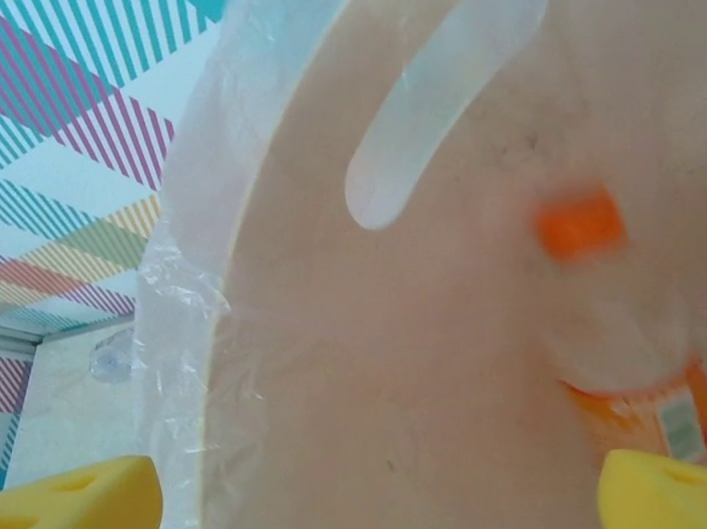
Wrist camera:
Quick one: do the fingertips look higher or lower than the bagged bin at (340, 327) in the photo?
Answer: lower
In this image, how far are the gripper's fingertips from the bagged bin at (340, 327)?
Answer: 6.7 centimeters
